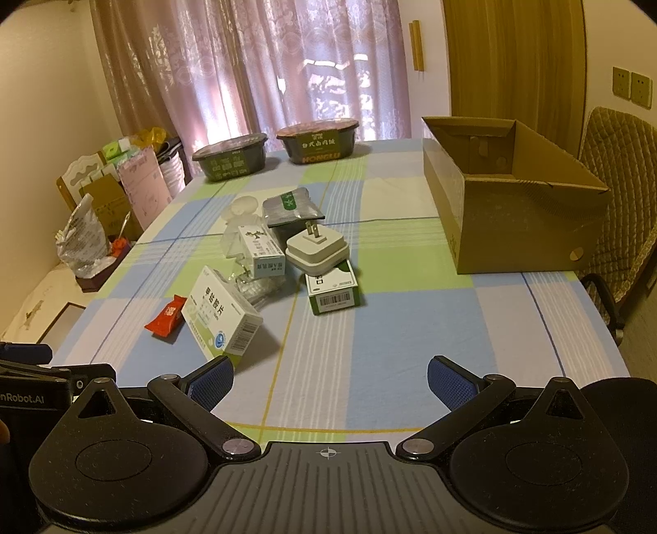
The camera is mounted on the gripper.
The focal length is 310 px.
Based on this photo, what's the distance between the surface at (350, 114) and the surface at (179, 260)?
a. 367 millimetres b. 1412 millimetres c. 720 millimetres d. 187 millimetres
b. 1412 millimetres

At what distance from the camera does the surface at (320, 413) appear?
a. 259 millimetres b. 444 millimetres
a. 259 millimetres

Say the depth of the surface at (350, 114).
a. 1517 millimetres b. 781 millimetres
a. 1517 millimetres

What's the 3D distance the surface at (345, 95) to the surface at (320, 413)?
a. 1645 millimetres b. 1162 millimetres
a. 1645 millimetres

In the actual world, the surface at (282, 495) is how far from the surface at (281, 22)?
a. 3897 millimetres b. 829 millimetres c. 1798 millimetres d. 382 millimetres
c. 1798 millimetres

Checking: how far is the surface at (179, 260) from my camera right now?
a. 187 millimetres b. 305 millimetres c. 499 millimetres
c. 499 millimetres

